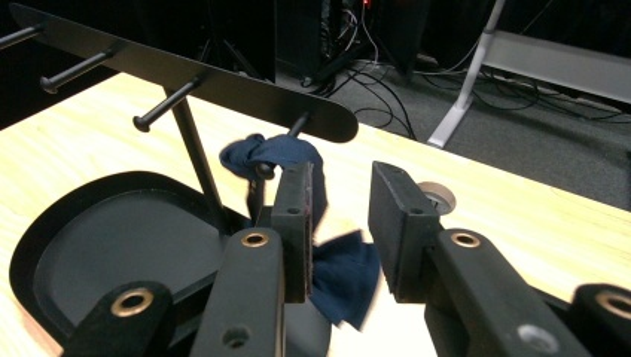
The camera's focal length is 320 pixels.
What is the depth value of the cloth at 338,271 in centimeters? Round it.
The distance between the lens and the cloth at 338,271 is 18 cm.
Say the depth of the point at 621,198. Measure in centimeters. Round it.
Relative to the camera, the point at 621,198 sits at a depth of 117 cm.
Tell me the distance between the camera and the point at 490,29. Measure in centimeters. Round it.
Measured from the camera, the point at 490,29 is 126 cm away.
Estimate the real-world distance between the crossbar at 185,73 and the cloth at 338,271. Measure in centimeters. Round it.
From the crossbar at 185,73 to the cloth at 338,271 it is 14 cm.
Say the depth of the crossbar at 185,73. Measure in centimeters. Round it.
Along the camera's viewing axis, the crossbar at 185,73 is 17 cm out.
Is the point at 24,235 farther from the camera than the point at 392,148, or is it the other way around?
Of the point at 24,235 and the point at 392,148, the more remote from the camera is the point at 392,148.
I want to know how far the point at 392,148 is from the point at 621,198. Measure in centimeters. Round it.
distance from the point at 392,148 to the point at 621,198 is roughly 128 cm
